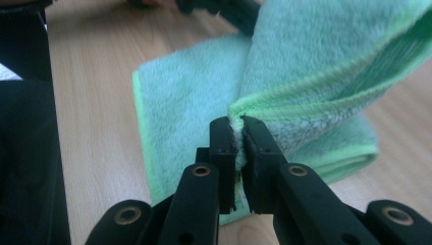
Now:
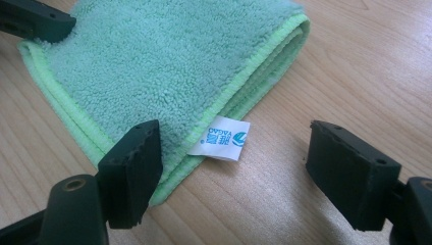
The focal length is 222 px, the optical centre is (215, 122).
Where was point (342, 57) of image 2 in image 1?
out of view
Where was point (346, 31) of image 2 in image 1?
out of view
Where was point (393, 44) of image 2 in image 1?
out of view
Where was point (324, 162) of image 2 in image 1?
on the gripper
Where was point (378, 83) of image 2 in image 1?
out of view
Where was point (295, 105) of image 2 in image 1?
out of view
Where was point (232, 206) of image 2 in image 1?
out of view
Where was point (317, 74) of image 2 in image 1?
out of view
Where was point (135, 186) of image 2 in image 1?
on the gripper
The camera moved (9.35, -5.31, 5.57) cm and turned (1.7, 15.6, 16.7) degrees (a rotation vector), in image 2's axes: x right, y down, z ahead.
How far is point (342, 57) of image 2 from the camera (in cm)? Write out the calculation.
Same point in image 1: out of view, so can't triangulate
Estimated depth ~ 13.1 cm
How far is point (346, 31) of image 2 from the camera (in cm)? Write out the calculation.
Same point in image 1: out of view, so can't triangulate
Estimated depth ~ 14.1 cm
